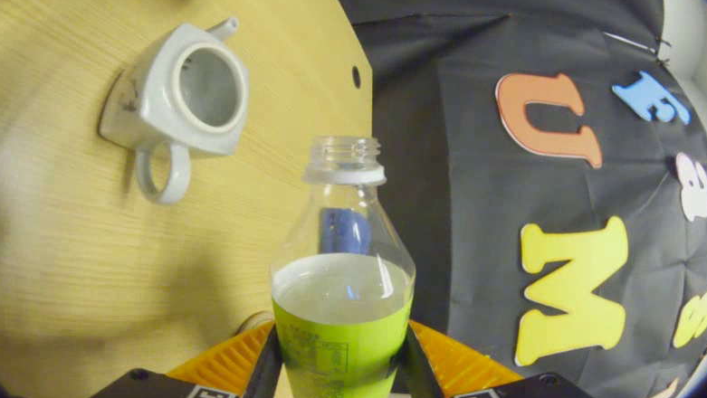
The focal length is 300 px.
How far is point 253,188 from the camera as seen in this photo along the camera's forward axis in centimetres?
27.5

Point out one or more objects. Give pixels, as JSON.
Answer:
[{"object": "water bottle", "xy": [341, 292]}]

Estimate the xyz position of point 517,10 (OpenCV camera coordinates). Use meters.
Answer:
(0.624, -0.805, 0.727)

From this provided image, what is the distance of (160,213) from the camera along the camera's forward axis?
0.549ft

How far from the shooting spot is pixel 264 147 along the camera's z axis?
297 mm

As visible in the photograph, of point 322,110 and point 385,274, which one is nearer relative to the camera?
point 385,274

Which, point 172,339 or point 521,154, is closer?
point 172,339

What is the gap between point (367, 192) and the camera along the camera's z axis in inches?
4.52

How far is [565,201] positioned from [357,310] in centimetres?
67.8

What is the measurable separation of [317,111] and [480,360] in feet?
1.40

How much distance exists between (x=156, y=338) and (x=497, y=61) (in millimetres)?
1032

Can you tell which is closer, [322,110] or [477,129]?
[322,110]

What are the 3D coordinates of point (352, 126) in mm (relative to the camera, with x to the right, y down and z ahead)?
(-1, -172, 585)

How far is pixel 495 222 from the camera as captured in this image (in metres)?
0.58

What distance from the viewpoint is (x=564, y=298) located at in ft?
1.56

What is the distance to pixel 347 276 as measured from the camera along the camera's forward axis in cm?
10.5

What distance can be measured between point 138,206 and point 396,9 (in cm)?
106.1

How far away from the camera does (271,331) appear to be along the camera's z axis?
0.410 feet
